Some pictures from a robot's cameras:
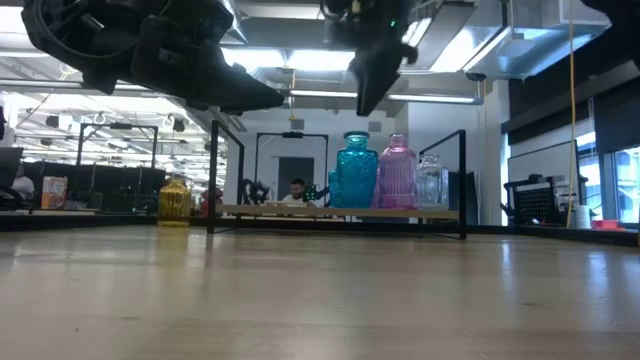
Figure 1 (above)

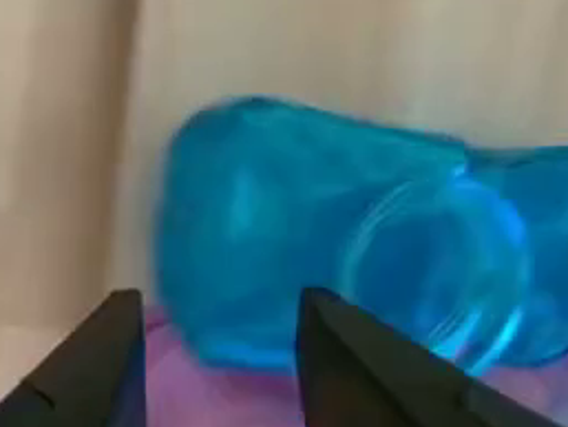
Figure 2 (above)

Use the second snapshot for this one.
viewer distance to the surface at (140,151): 24.8 cm
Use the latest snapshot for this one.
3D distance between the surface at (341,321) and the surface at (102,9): 21.8 cm
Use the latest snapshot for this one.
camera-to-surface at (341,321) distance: 9.6 cm
